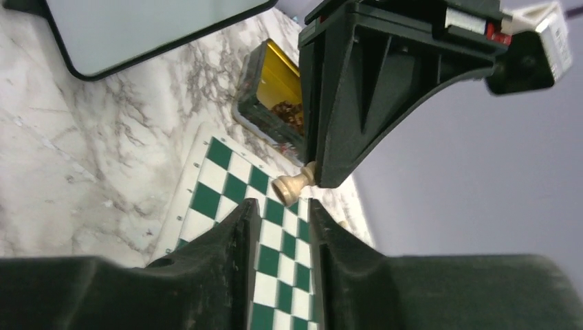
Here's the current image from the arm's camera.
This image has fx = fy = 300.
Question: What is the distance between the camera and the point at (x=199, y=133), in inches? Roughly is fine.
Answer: 15 in

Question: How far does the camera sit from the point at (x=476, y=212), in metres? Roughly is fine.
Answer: 0.57 m

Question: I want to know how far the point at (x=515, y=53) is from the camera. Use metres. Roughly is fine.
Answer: 0.18 m

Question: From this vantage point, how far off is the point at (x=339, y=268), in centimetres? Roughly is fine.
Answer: 6 cm

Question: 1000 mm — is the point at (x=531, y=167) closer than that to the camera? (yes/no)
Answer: Yes

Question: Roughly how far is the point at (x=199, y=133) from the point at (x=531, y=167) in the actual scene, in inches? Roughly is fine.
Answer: 22 in

